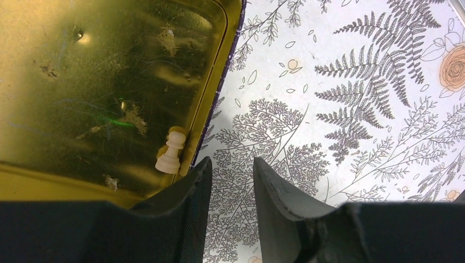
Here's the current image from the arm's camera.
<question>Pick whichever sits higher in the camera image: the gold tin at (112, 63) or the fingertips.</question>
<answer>the gold tin at (112, 63)</answer>
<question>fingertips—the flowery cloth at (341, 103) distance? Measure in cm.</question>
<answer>10.8 cm</answer>
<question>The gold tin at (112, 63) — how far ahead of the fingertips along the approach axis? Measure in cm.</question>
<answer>4.8 cm</answer>
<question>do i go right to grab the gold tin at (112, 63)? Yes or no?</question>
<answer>no</answer>
